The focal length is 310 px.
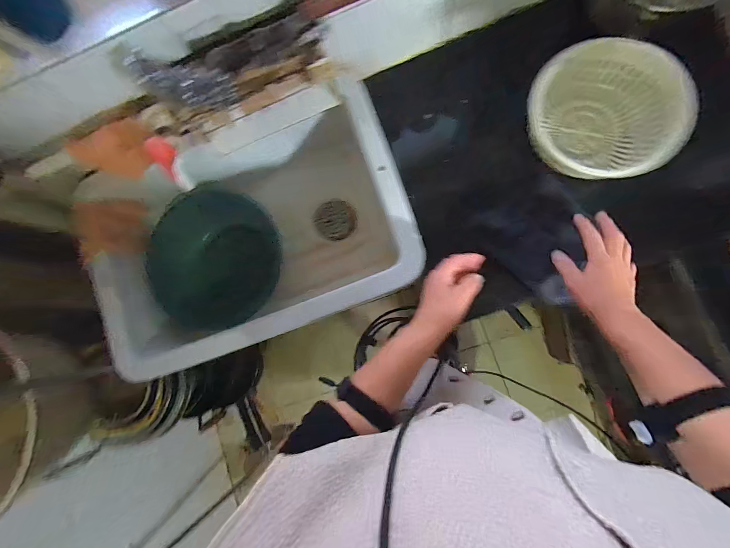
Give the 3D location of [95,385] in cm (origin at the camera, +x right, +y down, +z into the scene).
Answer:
(-59.7, 24.6, 68.5)

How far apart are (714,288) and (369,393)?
1.843 feet

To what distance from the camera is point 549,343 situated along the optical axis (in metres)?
1.13

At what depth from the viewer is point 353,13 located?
485 mm

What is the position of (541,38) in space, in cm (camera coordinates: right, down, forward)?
(34.5, -45.8, 60.4)

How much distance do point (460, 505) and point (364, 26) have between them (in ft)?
2.09

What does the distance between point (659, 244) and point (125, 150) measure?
913 millimetres

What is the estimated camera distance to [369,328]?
58.9cm

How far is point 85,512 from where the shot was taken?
0.73m

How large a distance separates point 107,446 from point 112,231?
0.52 metres

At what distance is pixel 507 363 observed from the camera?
1145 mm

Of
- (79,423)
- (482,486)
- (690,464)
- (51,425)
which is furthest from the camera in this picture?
(79,423)

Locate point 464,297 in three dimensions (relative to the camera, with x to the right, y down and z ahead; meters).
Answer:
(0.126, 0.030, 0.391)

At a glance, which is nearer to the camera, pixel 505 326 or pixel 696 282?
pixel 696 282

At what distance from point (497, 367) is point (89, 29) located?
1.36 metres

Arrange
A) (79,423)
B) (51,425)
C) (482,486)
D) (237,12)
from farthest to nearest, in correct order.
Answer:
(79,423) > (51,425) > (237,12) > (482,486)

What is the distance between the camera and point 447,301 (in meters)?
0.38

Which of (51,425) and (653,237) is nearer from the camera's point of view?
(653,237)

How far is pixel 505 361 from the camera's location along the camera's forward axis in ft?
3.81

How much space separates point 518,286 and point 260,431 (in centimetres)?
115.4

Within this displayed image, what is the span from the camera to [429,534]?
174 mm

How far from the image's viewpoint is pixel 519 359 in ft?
3.66

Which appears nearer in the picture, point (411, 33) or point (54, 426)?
point (411, 33)
